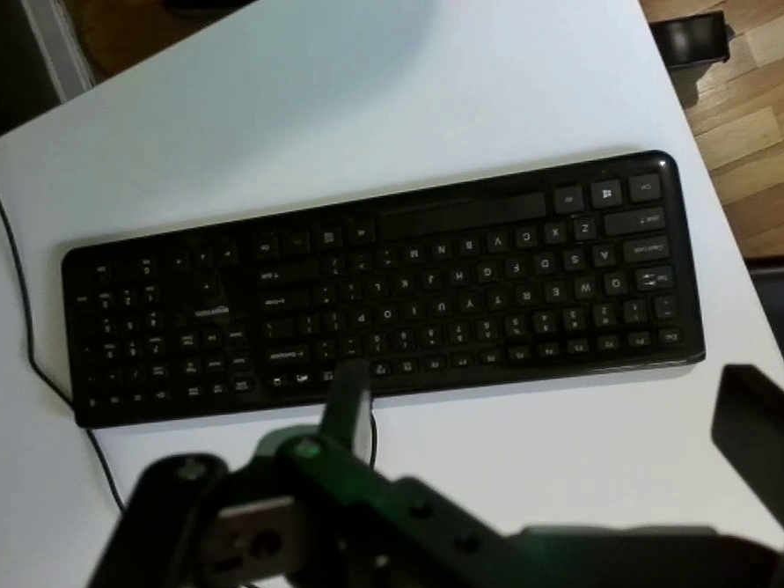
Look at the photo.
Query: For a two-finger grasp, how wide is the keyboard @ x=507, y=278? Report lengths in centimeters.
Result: roughly 13.5 centimeters
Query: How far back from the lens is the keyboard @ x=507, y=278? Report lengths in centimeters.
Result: roughly 42.4 centimeters
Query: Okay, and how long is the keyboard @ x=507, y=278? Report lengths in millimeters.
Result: roughly 446 millimeters
